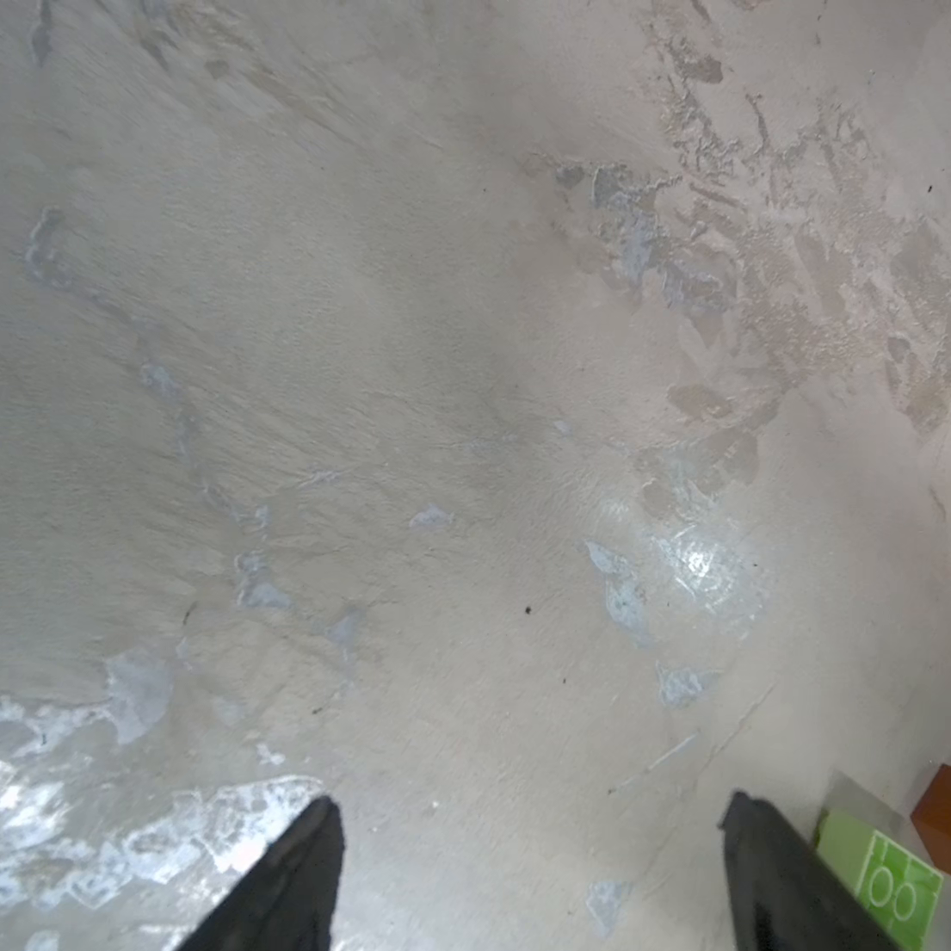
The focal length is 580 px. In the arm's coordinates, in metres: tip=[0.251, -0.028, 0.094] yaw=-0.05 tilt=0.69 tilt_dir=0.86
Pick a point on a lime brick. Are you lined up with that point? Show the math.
Lime brick: pixel (884, 883)
Spot straight below the gripper: (425, 708)
Error right in the image: about 0.166 m
Error up in the image: about -0.075 m
Image right, in the arm's axes = (cos(yaw), sin(yaw)) = (cos(-0.05), sin(-0.05)) = (0.999, -0.050)
Image up, in the arm's axes = (-sin(yaw), cos(yaw)) = (0.050, 0.999)
Move = error right * image right + error up * image up = 0.166 * (0.999, -0.050) + (-0.075) * (0.050, 0.999) = (0.162, -0.083) m
Goal = tip + move = (0.251, -0.028) + (0.162, -0.083) = (0.413, -0.111) m
Length of the move = sqrt(0.162^2 + (-0.083)^2) = 0.182 m
Lined up (within 0.02 m)? 0.182 >= 0.02, so no
